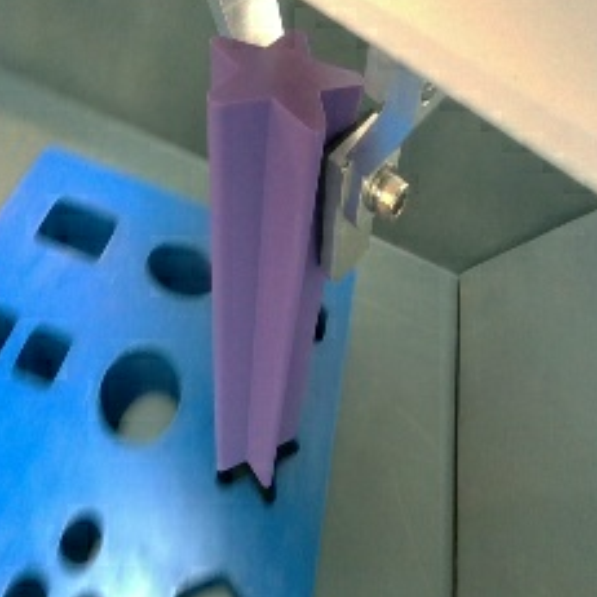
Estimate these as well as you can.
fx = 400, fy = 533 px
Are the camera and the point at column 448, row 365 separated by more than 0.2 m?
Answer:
yep
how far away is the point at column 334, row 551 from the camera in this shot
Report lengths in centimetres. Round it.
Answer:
The point at column 334, row 551 has a depth from the camera of 25 cm.
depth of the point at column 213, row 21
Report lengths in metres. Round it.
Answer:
The depth of the point at column 213, row 21 is 0.31 m.
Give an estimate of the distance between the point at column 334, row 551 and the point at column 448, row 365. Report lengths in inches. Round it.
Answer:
The point at column 334, row 551 and the point at column 448, row 365 are 6 in apart.
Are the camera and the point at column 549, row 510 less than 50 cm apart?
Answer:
yep
